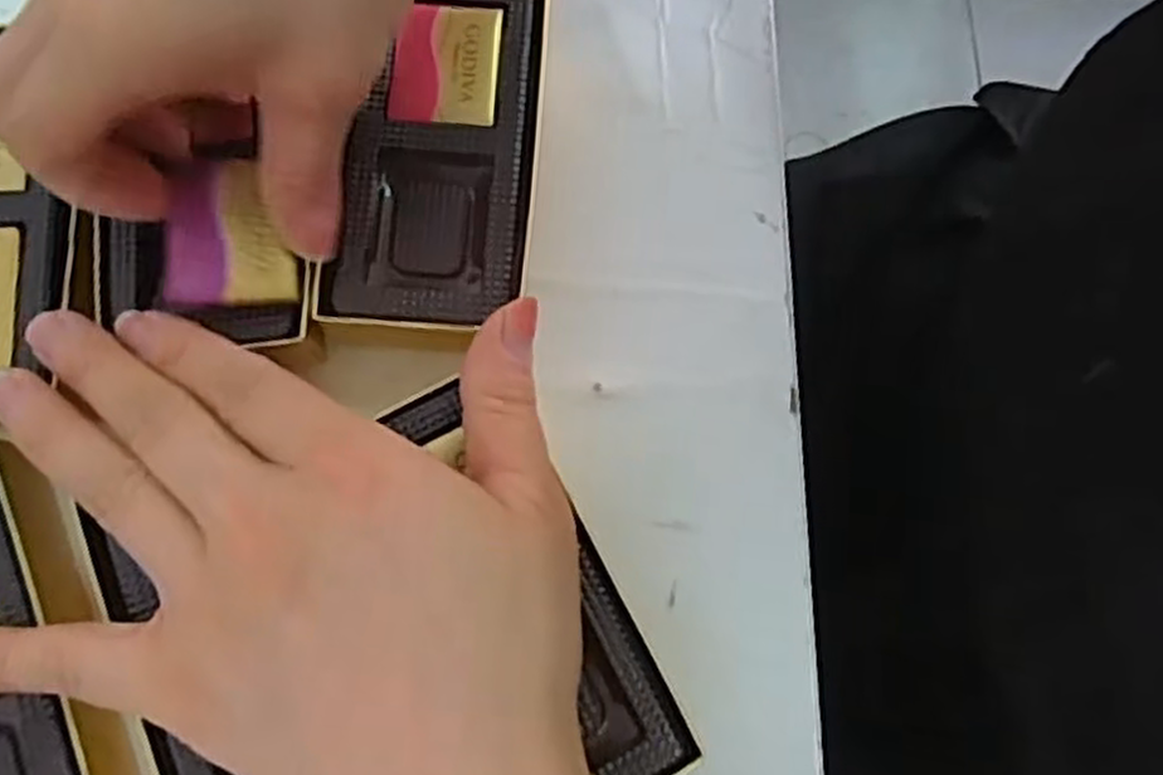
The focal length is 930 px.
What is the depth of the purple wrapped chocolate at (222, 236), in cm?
24.9
